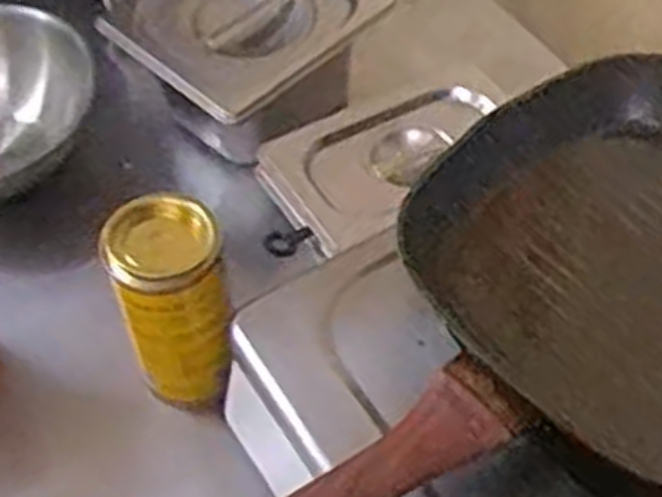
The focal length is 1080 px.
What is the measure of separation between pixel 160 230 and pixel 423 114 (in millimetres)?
211

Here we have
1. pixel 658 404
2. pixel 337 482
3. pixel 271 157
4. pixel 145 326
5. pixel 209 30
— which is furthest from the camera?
pixel 209 30

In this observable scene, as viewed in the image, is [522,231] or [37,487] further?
[37,487]

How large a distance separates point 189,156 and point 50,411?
25.3 centimetres

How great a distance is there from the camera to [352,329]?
2.106 feet

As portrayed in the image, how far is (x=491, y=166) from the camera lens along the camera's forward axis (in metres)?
0.609

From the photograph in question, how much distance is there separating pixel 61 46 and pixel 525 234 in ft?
1.540

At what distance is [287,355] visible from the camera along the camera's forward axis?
2.122ft

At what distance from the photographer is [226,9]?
2.811 feet

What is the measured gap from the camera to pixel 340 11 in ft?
2.706

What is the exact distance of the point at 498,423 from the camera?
515 millimetres

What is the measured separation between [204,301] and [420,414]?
178mm

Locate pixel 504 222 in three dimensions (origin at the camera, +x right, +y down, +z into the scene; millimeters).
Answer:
(94, -14, 589)

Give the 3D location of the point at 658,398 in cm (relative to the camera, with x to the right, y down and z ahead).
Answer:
(17.0, 7.8, 56.4)

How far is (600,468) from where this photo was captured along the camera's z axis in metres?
0.543

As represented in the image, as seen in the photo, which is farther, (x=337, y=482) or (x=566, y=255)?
(x=566, y=255)

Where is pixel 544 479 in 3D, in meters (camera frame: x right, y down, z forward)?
(0.107, 0.116, 0.546)

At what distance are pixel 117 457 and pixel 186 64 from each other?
0.286m

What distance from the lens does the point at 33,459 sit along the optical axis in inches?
28.66

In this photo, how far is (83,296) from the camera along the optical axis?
84.7cm

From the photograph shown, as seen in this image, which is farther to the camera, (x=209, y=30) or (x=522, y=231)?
(x=209, y=30)

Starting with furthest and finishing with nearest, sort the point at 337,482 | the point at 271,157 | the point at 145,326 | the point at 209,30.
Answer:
the point at 209,30 → the point at 271,157 → the point at 145,326 → the point at 337,482

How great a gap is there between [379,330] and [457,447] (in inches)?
5.47
